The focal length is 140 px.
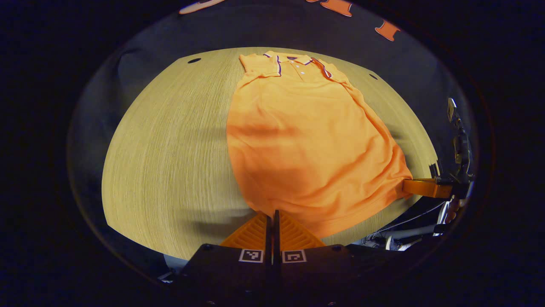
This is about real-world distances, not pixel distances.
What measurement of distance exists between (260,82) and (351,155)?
252mm

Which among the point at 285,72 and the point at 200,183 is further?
the point at 285,72

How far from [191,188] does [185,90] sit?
0.883 ft

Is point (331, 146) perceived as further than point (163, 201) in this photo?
Yes

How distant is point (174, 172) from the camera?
6.28 inches

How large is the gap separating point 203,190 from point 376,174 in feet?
0.87

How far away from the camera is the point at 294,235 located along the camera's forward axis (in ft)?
0.31

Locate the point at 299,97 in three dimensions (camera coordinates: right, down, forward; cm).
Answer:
(5.7, -14.1, 25.5)

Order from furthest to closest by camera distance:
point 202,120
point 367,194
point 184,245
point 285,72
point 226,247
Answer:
1. point 285,72
2. point 202,120
3. point 367,194
4. point 184,245
5. point 226,247

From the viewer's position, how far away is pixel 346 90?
297 mm

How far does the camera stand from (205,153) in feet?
0.58

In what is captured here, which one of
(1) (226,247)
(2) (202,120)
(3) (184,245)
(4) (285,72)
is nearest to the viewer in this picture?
(1) (226,247)

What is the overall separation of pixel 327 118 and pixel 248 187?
0.643 feet

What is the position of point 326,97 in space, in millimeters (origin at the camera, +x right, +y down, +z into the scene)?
(124, -151, 266)

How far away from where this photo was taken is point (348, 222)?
14.8cm

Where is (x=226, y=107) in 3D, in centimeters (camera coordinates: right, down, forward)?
(-8.4, -10.2, 22.4)

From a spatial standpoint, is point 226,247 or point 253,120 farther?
point 253,120

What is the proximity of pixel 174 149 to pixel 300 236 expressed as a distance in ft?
0.71

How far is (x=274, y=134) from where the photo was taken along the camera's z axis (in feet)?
0.66

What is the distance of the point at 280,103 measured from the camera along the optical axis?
23.8 cm

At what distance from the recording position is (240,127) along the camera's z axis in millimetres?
201

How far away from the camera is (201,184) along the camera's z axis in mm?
158

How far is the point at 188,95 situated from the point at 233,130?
0.17 m
